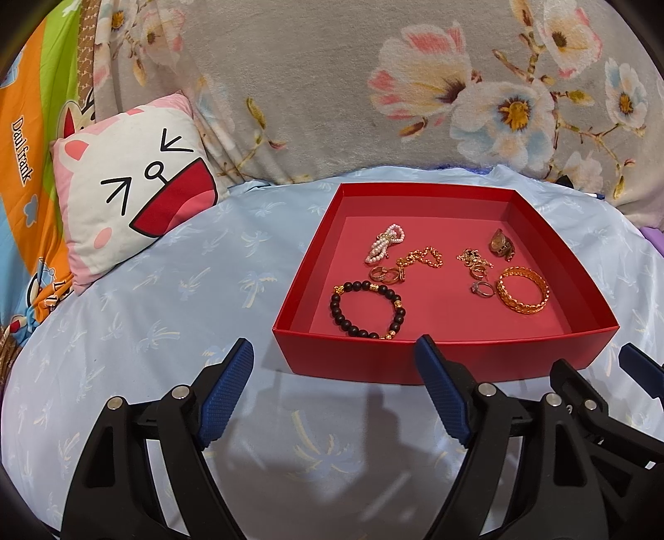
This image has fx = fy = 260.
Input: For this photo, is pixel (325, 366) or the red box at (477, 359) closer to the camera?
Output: the red box at (477, 359)
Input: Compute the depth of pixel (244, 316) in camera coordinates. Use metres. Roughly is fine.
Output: approx. 0.22 metres
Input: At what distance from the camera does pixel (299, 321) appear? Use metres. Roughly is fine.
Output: approx. 0.18 metres
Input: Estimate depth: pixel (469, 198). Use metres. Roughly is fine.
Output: approx. 0.29 metres
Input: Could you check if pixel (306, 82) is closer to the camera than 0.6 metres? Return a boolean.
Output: true
